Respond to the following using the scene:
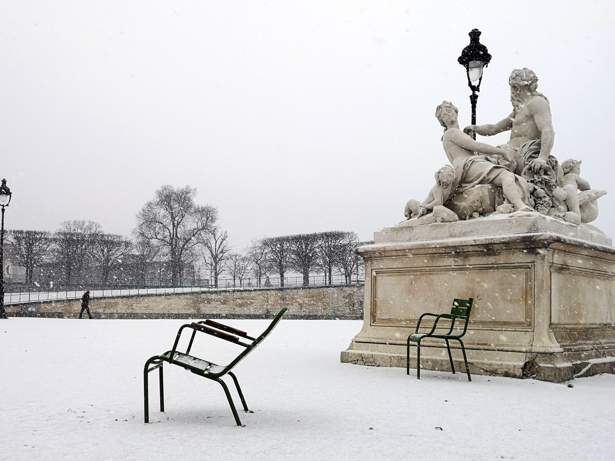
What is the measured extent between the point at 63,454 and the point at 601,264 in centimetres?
664

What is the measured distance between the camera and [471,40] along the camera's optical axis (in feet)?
33.9

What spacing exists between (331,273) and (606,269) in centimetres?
4146

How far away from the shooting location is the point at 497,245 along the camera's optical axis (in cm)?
659

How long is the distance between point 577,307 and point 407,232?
7.06 feet

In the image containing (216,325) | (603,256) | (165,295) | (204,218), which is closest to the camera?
(216,325)

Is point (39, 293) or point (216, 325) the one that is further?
point (39, 293)

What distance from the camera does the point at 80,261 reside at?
5065cm

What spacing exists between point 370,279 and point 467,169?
1856 mm

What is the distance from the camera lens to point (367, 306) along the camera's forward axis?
7.77m

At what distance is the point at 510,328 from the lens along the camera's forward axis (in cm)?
645

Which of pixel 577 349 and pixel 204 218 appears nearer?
pixel 577 349

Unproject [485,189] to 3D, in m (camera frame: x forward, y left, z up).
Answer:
(7.29, -2.16, 0.49)

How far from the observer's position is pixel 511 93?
805 cm

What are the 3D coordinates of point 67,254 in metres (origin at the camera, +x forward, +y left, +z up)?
(50.00, 19.80, -2.01)

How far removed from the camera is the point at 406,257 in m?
7.45

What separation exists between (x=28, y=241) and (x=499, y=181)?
50.6m

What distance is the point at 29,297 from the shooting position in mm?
31553

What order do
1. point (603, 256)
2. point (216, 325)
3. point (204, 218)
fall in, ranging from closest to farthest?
point (216, 325)
point (603, 256)
point (204, 218)

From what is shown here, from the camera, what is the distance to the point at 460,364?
660cm

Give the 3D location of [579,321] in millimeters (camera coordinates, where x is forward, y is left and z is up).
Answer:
(6934, -3140, -1053)

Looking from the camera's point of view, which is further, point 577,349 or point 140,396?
point 577,349

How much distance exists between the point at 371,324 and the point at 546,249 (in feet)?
7.75
